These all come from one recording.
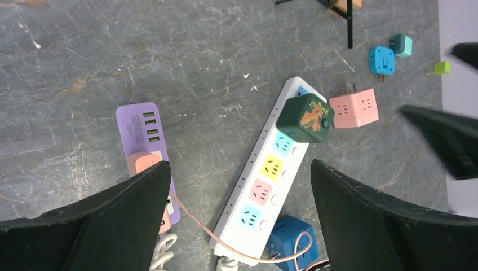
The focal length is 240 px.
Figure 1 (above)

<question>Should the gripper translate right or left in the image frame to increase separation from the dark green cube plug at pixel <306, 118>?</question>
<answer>left</answer>
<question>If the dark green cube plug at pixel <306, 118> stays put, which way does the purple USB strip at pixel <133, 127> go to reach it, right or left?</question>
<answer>right</answer>
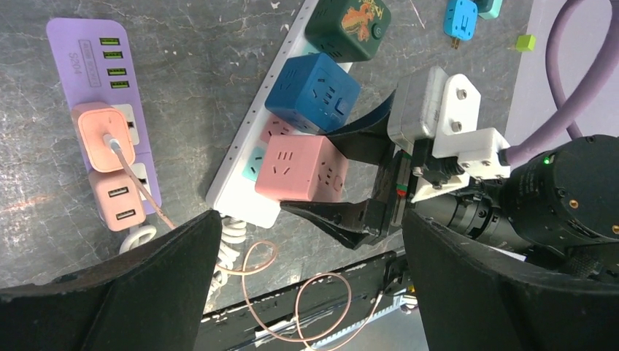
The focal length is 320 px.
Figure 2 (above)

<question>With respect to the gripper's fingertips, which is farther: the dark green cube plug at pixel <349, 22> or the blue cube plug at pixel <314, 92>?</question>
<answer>dark green cube plug</answer>
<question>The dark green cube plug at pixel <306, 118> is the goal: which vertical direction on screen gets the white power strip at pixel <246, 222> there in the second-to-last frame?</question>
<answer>up</answer>
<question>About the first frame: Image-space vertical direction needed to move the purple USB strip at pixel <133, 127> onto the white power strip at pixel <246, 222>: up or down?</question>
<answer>down</answer>
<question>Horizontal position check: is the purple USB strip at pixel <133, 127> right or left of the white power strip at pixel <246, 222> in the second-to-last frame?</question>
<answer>left</answer>
